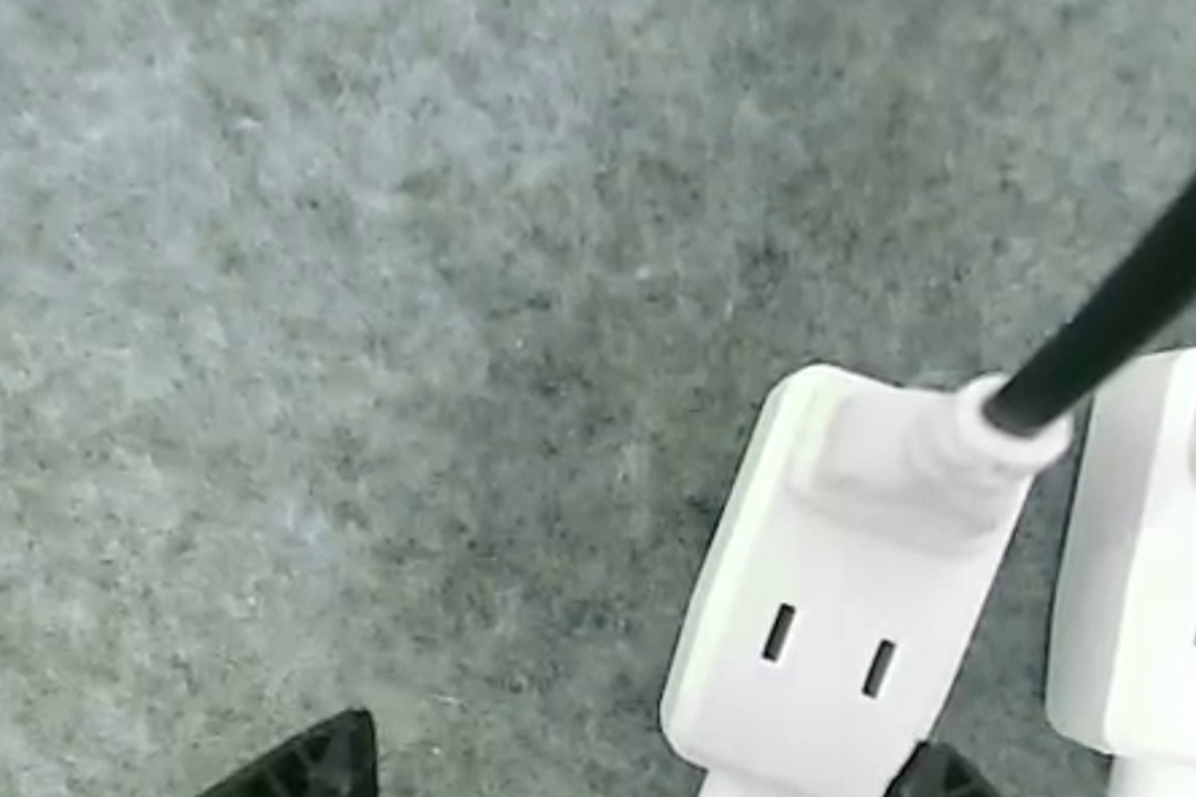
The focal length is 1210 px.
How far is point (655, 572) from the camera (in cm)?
16.1
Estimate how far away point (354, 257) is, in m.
0.16
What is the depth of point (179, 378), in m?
0.16
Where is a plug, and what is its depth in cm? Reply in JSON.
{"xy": [917, 453], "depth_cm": 11.8}
